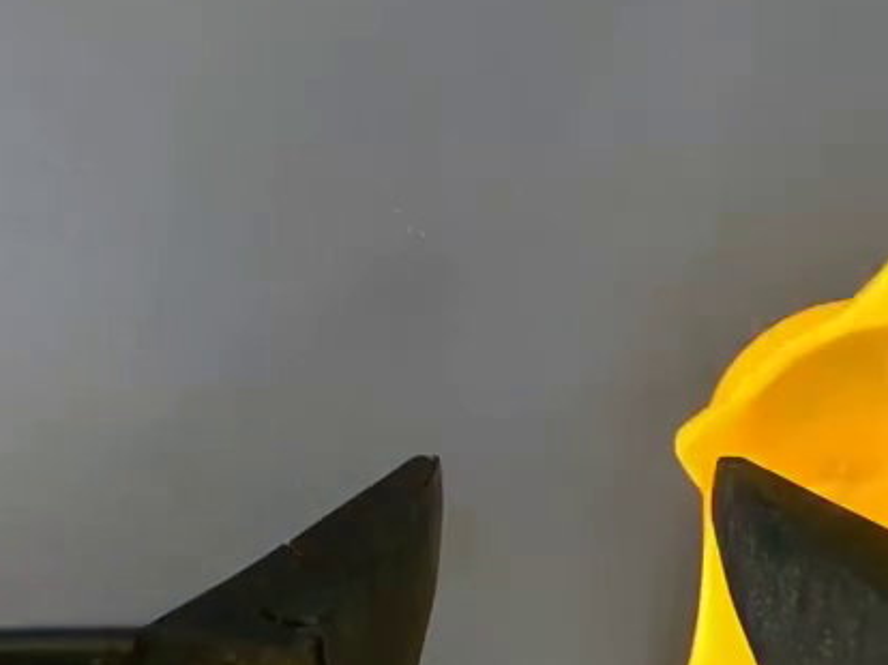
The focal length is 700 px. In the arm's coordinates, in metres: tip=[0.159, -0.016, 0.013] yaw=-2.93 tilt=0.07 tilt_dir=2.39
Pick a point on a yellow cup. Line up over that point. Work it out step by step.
Yellow cup: at (876, 400)
Going straight down, the gripper lands at: (561, 395)
Error right in the image ≈ 0.055 m
Error up in the image ≈ 0.005 m
Image right, in the arm's axes = (cos(yaw), sin(yaw)) = (cos(-2.93), sin(-2.93)) = (-0.978, -0.210)
Image up, in the arm's axes = (-sin(yaw), cos(yaw)) = (0.210, -0.978)
Move = error right × image right + error up × image up = 0.055 × (-0.978, -0.210) + 0.005 × (0.210, -0.978) = (-0.053, -0.016) m
Target = tip + move = (0.159, -0.016) + (-0.053, -0.016) = (0.106, -0.032) m
Distance to move = √((-0.053)² + (-0.016)²) = 0.055 m
Already lined up (within 0.02 m)? 0.055 ≥ 0.02, so no
